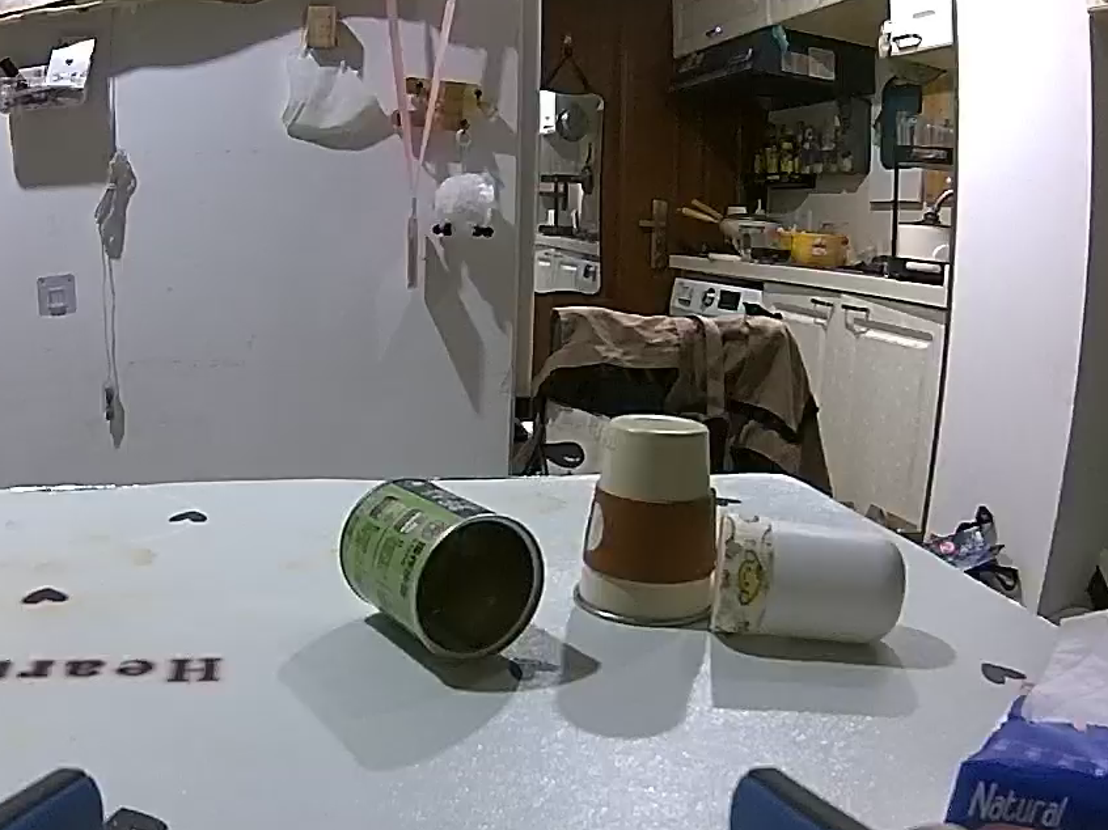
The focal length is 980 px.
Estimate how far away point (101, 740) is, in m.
0.392
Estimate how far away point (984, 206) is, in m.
1.700
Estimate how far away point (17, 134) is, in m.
1.204
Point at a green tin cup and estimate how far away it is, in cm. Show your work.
Position in the image: (451, 568)
Opposite edges: (344, 529), (534, 614)
Size in the image = √((534 - 344)² + (614 - 529)²) = 208 px
Physical size ≈ 10.7 cm
Depth = focal length · physical size / size in the image = 980 · 10.7 / 208 = 50.4 cm
